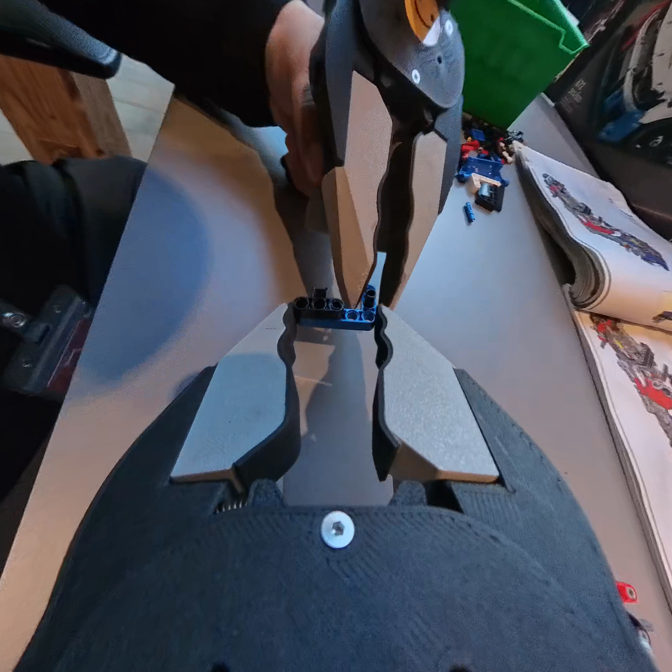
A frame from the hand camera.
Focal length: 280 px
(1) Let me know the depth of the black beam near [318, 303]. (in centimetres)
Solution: The camera is 14.0 cm from the black beam near [318, 303].
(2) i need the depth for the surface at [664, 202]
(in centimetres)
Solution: It's about 39.8 cm away.
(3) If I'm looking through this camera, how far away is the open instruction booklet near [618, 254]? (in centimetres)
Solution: It's about 26.7 cm away.
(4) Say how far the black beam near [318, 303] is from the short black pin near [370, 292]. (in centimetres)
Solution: ~2.7 cm
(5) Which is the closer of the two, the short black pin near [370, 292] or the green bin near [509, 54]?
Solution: The short black pin is nearer the lens.
